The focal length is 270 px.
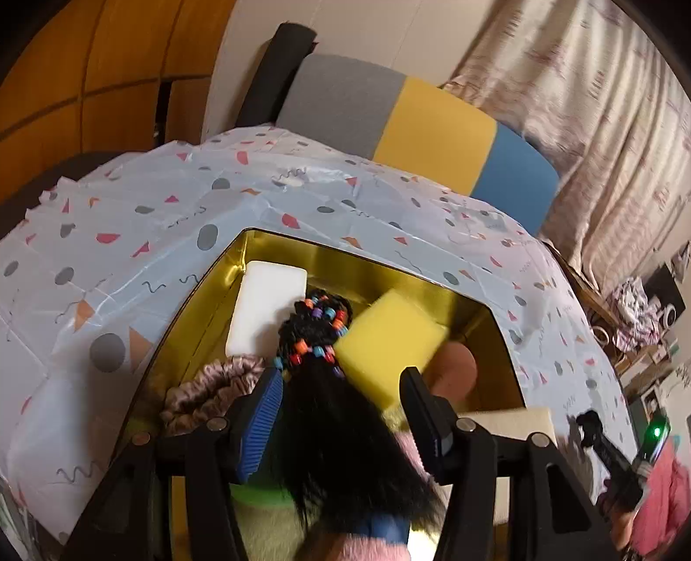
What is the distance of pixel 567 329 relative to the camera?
0.466 metres

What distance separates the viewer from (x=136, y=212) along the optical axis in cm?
26.7

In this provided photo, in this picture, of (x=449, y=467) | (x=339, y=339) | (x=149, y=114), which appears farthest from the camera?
(x=149, y=114)

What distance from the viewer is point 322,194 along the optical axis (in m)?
0.482

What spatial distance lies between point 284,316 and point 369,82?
0.920 m

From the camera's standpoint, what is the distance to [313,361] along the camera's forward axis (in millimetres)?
148

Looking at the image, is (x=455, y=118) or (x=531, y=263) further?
(x=455, y=118)

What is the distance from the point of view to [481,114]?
770mm

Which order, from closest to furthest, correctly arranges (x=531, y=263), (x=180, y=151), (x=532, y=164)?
(x=180, y=151)
(x=531, y=263)
(x=532, y=164)

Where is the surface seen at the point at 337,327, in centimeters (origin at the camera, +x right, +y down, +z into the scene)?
(-0.6, 3.4, 18.8)

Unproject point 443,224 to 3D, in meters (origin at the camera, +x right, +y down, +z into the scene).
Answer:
(0.244, -0.144, 0.630)

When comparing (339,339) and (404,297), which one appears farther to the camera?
(404,297)

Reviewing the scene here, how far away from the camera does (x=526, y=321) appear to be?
1.314 feet

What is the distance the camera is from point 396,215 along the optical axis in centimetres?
52.8

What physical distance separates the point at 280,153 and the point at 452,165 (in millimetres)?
612

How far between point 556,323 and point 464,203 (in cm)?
48.4

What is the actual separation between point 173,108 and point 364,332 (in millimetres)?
1184

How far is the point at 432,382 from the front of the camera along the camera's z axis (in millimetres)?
191

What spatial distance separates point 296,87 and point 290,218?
0.756m

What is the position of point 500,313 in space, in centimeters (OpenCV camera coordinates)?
(25.6, 5.1, 38.6)

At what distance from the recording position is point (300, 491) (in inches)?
3.73

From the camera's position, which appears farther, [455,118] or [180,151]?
[455,118]

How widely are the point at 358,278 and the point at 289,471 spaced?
195mm
